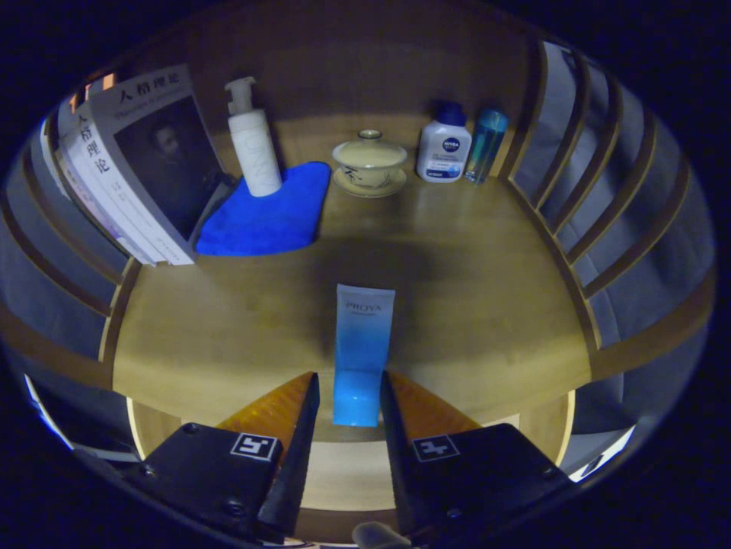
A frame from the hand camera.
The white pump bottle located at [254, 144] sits 20.8 centimetres from the camera.
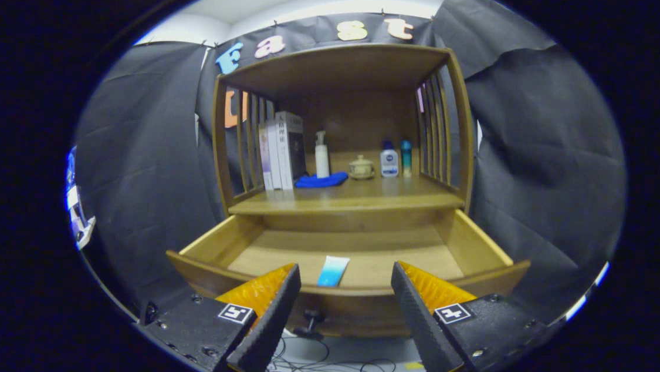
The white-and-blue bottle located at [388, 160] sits 61.9 centimetres from the camera.
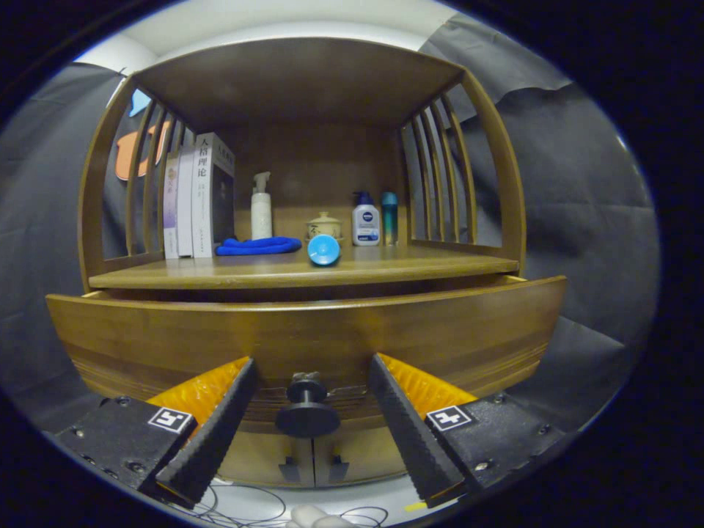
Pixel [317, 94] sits 36.8 centimetres from the camera.
